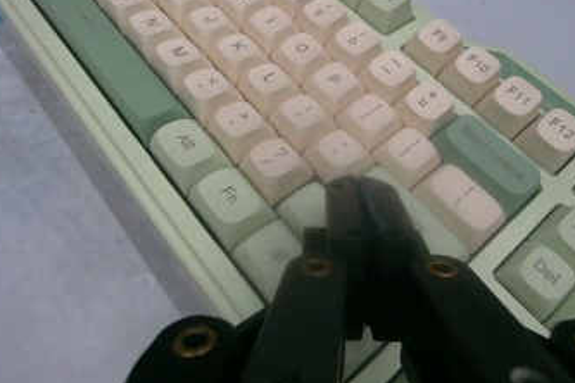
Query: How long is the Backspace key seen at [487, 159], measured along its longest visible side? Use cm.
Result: 3.6 cm
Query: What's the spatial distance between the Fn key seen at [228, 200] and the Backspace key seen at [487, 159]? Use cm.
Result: 8.3 cm
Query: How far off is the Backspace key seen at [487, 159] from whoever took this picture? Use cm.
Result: 12.3 cm
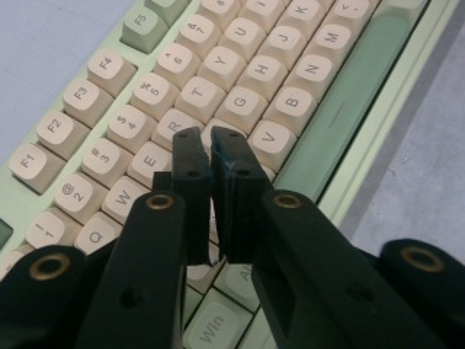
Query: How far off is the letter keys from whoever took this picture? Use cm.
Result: 14.3 cm
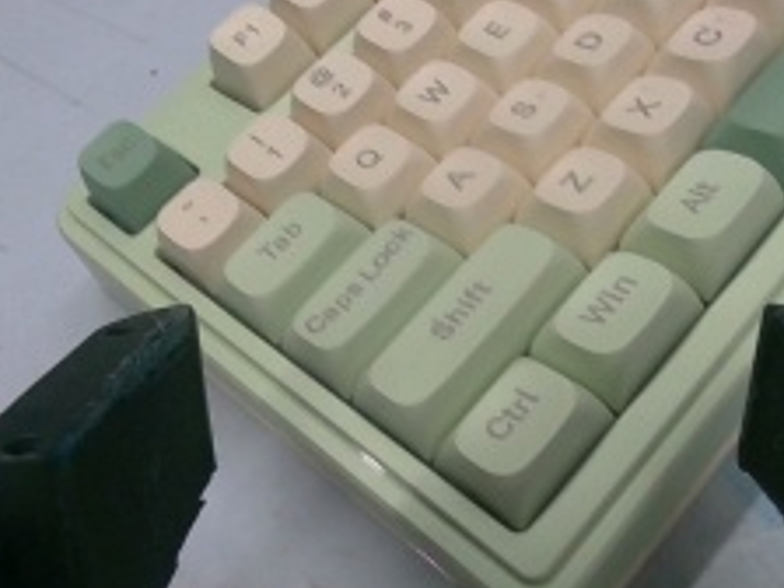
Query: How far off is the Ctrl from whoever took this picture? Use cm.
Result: 11.1 cm
